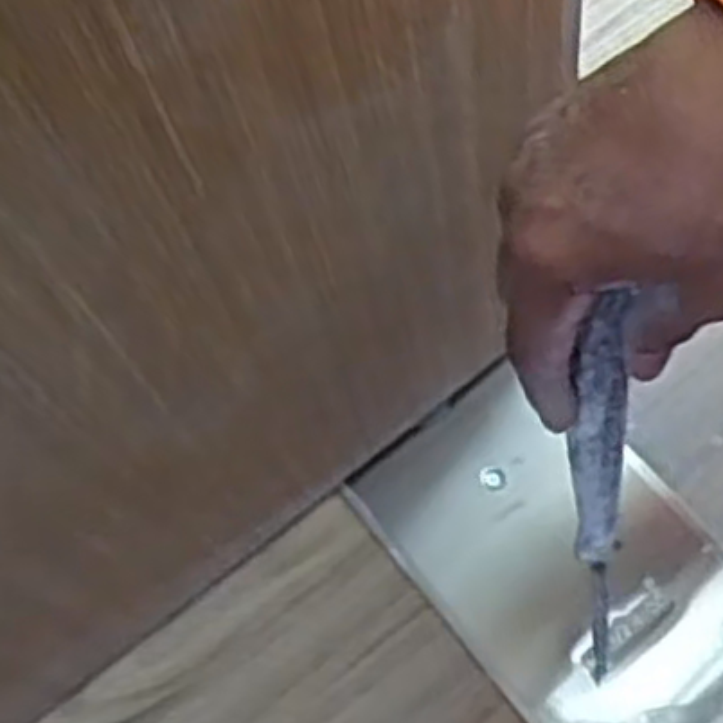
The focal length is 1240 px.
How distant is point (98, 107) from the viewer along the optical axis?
0.314m

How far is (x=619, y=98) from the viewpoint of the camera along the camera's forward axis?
1.131 feet

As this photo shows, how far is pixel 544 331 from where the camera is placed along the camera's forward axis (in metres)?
0.376

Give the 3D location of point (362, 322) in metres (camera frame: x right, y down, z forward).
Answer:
(0.001, -0.016, 0.515)

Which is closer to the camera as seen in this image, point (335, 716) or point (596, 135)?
point (596, 135)

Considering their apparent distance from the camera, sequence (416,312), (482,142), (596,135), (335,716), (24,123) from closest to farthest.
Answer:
(24,123) → (596,135) → (482,142) → (416,312) → (335,716)

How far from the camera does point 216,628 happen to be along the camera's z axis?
63.5 centimetres

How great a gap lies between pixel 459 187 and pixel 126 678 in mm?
311

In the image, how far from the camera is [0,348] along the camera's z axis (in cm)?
37.0

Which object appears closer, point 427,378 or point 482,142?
point 482,142

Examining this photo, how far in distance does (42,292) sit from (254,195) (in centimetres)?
7.2

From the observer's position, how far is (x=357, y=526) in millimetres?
641

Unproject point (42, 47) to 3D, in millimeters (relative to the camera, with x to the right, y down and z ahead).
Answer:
(-74, -73, 287)

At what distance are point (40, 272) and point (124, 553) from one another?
8.46 inches

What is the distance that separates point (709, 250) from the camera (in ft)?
1.112

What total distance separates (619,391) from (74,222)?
0.191 m

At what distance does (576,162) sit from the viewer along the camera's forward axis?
35.0 cm

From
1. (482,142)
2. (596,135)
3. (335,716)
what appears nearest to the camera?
(596,135)

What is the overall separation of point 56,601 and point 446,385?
0.711 feet

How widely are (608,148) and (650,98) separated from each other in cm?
1.8

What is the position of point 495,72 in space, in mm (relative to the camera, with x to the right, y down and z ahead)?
(46, -99, 420)

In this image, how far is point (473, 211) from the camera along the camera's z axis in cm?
48.7
